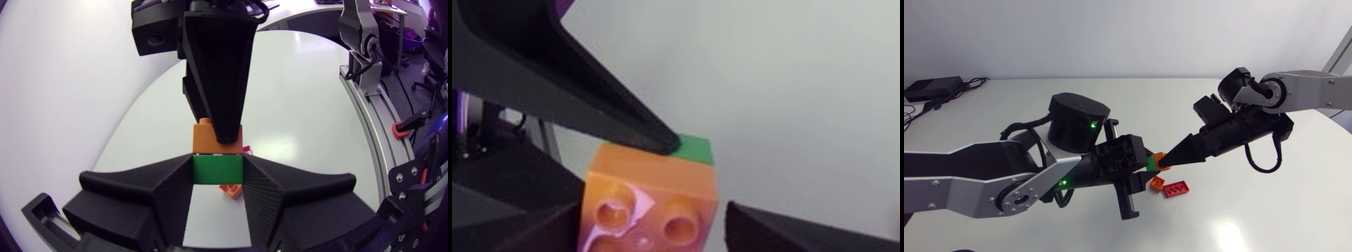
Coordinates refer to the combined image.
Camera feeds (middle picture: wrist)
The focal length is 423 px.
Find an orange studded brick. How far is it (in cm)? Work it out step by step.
Location: (643, 221)
Edge pixels: (581, 205), (708, 232)
Size in the image = √((708 − 581)² + (232 − 205)²) = 130 px
True size ≈ 3.1 cm
Distance = focal length × true size / size in the image = 423 × 3.1 / 130 = 10.1 cm
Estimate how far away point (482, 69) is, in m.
0.118
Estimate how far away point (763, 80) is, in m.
0.332
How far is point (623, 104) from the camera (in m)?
0.126
